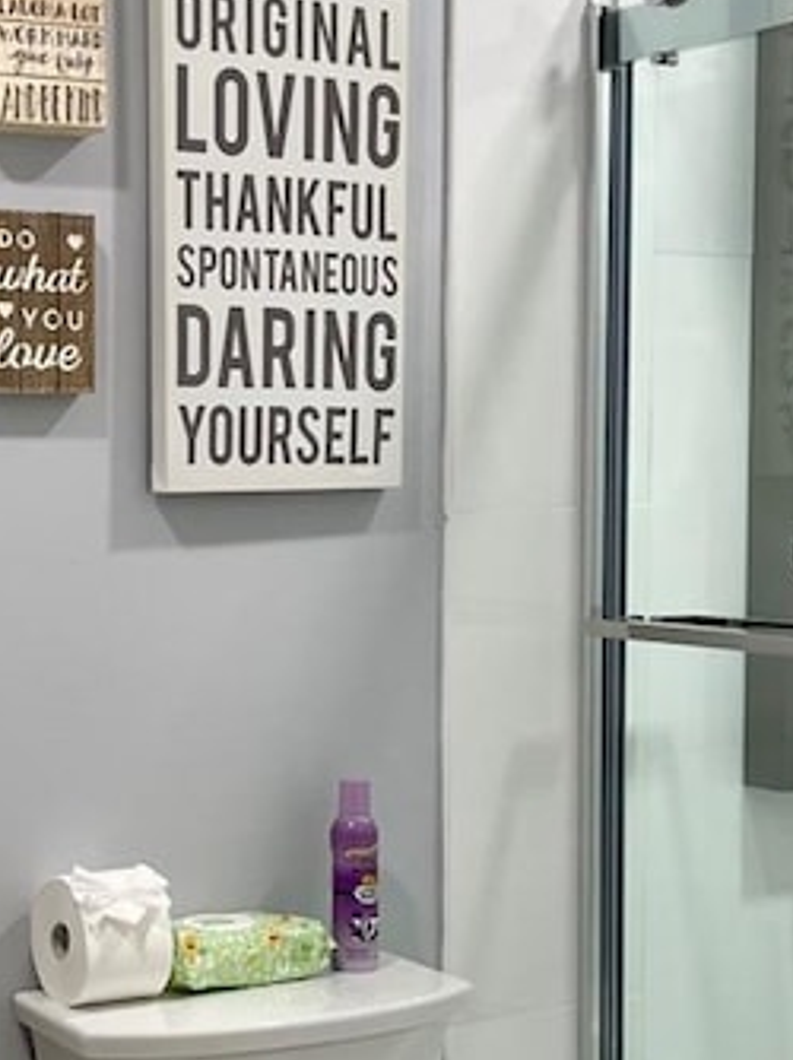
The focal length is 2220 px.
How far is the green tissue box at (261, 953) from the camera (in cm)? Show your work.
Opposite edges: (173, 956), (332, 946)
Physical size ≈ 16.4 cm
Size in pixels = √((332 − 173)² + (956 − 946)²) = 159 px
Distance = focal length × physical size / size in pixels = 2220 × 16.4 / 159 = 229.0 cm
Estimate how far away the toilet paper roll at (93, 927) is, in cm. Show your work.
Opposite edges: (30, 935), (174, 935)
Physical size ≈ 14.2 cm
Size in pixels = 174 − 30 = 144 px
Distance = focal length × physical size / size in pixels = 2220 × 14.2 / 144 = 218.9 cm
